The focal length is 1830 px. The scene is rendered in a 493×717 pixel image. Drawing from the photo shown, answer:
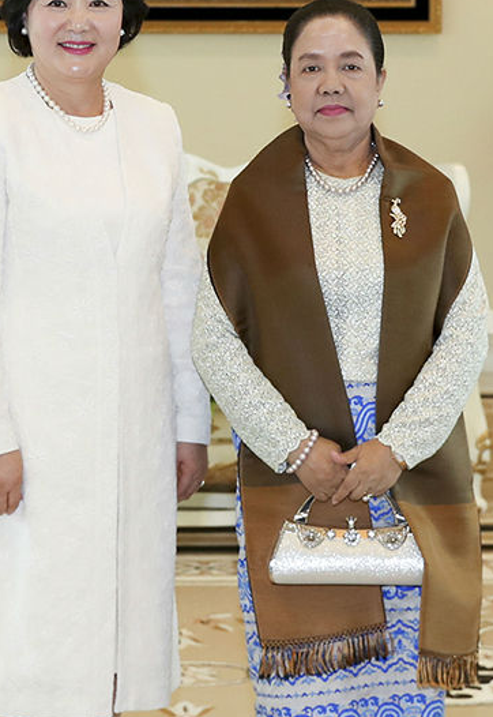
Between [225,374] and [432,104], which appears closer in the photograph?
[225,374]

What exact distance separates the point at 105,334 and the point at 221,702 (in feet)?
5.93

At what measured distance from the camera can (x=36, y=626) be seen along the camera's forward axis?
2919 mm

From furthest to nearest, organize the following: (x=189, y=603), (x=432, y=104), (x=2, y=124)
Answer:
1. (x=432, y=104)
2. (x=189, y=603)
3. (x=2, y=124)

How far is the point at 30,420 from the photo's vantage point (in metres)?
2.90

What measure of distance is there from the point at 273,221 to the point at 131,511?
521mm

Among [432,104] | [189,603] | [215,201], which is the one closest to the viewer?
[189,603]

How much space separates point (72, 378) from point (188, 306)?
0.91ft

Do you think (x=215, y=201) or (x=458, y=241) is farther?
(x=215, y=201)

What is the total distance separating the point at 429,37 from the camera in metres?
9.55

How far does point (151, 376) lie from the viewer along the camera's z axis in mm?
2971

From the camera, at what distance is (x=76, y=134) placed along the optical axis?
9.67 feet

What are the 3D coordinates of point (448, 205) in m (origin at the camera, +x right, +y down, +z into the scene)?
(0.33, -0.25, 2.99)

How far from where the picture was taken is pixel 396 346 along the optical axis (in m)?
2.93

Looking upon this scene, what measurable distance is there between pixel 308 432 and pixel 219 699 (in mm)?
1767

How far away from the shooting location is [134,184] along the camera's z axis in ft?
9.67

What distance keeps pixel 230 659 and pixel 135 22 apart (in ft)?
7.39

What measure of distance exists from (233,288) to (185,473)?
34 cm

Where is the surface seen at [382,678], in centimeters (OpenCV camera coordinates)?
(22, 52, 302)

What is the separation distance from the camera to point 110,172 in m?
2.94

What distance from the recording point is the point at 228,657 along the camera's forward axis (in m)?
4.85

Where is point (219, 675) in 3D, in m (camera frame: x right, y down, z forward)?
(-0.07, 0.81, 4.70)

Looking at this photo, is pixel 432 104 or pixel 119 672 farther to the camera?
pixel 432 104
